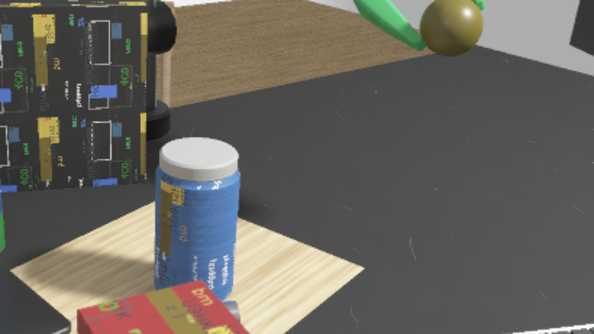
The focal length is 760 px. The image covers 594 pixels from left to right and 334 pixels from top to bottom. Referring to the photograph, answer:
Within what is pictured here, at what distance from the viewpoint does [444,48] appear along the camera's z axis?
2.373 feet

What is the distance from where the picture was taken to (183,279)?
2.182ft

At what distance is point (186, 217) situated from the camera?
0.641 metres

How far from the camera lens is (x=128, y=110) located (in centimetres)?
87.2

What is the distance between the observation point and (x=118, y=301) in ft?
1.191

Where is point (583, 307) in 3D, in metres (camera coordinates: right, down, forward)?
(0.267, 0.133, 0.759)

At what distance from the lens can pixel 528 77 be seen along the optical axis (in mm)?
1494

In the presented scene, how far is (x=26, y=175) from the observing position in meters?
0.858

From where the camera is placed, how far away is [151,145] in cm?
102.8

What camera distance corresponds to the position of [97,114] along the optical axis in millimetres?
860
